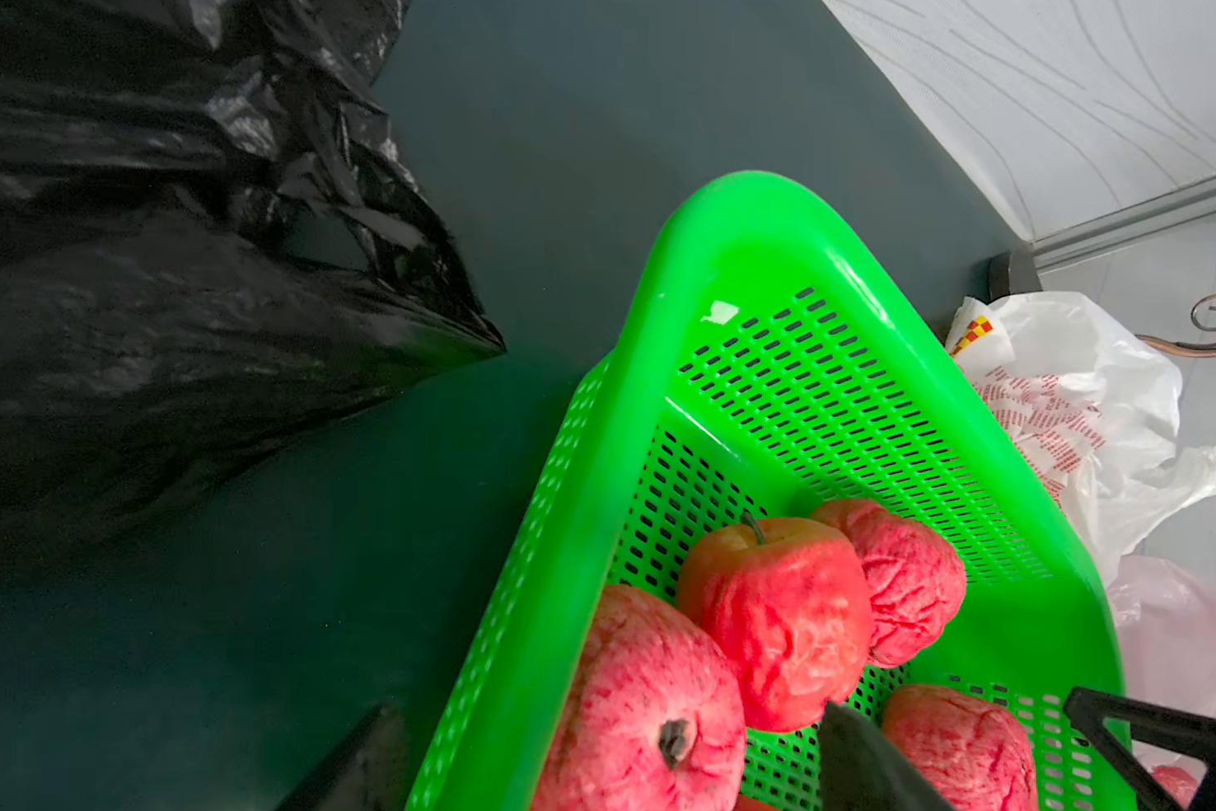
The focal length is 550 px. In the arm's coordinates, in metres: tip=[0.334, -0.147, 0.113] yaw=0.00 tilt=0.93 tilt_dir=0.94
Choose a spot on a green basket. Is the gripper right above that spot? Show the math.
Green basket: at (779, 391)
Going straight down, the gripper lands at: (414, 666)
Gap right in the image: about 0.120 m
Gap up in the image: about 0.094 m
Image right, in the arm's axes = (cos(yaw), sin(yaw)) = (cos(0.00), sin(0.00)) = (1.000, 0.000)
Image up, in the arm's axes = (-sin(yaw), cos(yaw)) = (0.000, 1.000)
Move = gap right * image right + gap up * image up = 0.120 * (1.000, 0.000) + 0.094 * (0.000, 1.000) = (0.120, 0.094) m
New position = tip + move = (0.334, -0.147) + (0.120, 0.094) = (0.454, -0.053) m
Distance to move = sqrt(0.120^2 + 0.094^2) = 0.152 m
Lined up (within 0.02 m)? 0.152 >= 0.02, so no
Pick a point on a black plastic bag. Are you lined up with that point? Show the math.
Black plastic bag: at (98, 116)
Going straight down, the gripper lands at: (414, 666)
Gap right in the image: about -0.087 m
Gap up in the image: about 0.104 m
Image right, in the arm's axes = (cos(yaw), sin(yaw)) = (cos(0.00), sin(0.00)) = (1.000, 0.000)
Image up, in the arm's axes = (-sin(yaw), cos(yaw)) = (0.000, 1.000)
Move = gap right * image right + gap up * image up = -0.087 * (1.000, 0.000) + 0.104 * (0.000, 1.000) = (-0.087, 0.104) m
New position = tip + move = (0.334, -0.147) + (-0.087, 0.104) = (0.247, -0.043) m
Distance to move = sqrt((-0.087)^2 + 0.104^2) = 0.136 m
Lined up (within 0.02 m)? 0.136 >= 0.02, so no
